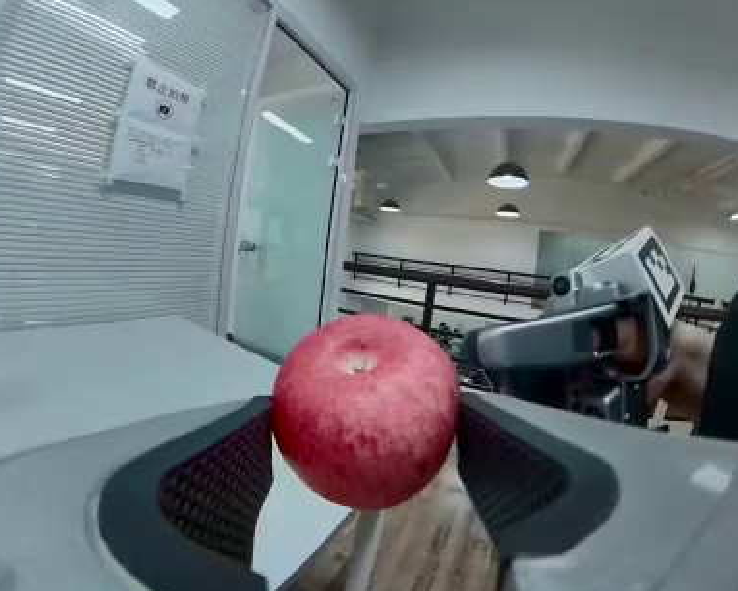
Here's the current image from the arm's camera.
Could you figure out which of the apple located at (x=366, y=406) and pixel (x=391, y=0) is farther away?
pixel (x=391, y=0)
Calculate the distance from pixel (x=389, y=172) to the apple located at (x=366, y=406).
18.5 ft
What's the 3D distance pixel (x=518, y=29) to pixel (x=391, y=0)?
4.1 ft
